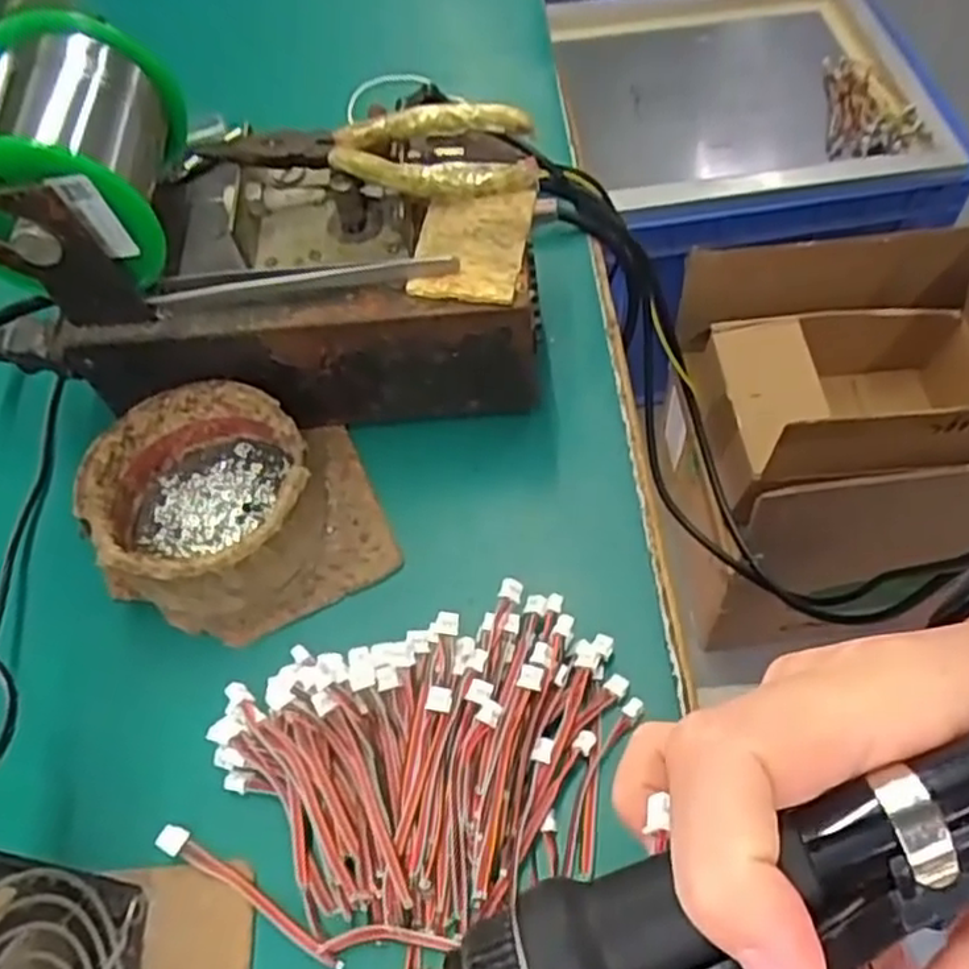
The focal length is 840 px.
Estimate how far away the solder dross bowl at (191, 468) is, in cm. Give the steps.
Endpoints: (75, 480), (306, 480)
Real size ~ 9.2 cm
Apparent size = 306 - 75 = 231 px
Distance = focal length * real size / apparent size = 840 * 9.2 / 231 = 33.5 cm
